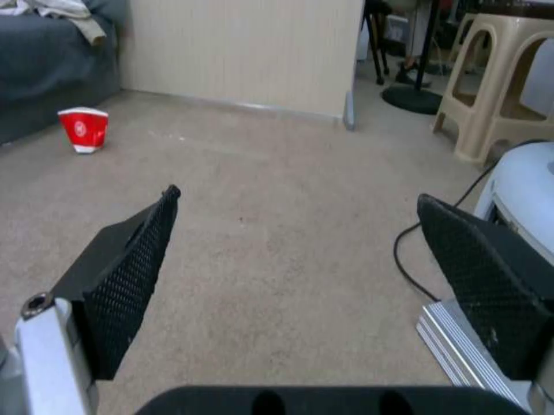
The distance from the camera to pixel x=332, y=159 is 1.1 m.
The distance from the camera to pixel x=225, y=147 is 1.1 m.
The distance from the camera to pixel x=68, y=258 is 0.6 m.
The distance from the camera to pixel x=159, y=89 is 1.4 m.
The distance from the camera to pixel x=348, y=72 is 1.3 m.
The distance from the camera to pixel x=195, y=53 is 1.4 m.
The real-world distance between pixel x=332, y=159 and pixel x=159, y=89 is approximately 1.0 m.
